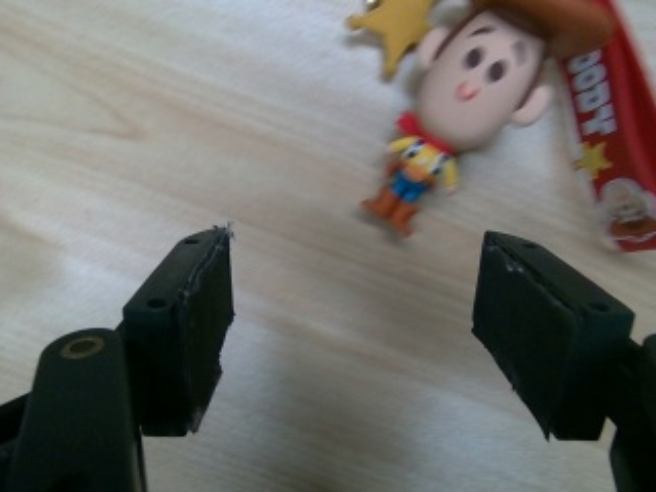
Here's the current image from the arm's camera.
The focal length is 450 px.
**From the camera, how far is the spot at pixel (62, 111) in cm?**
About 13.3 cm

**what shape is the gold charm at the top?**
it's shaped like a star.

**Estimate the true distance between the spot at pixel (275, 183) and the small cowboy figure keychain near (456, 113). (in cm)**
About 5.4 cm

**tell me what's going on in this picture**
a small cowboy figure lies on a pale wood-grain surface, with a gold charm and a red strap with white lettering near it. two black gripper fingers reach in from the left and right, open and not holding anything.

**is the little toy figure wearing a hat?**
yes, a brown one

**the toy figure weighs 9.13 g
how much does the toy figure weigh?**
9.13 g

**What is the distance between the camera and the small cowboy figure keychain near (456, 113) in cm?**
About 11.0 cm

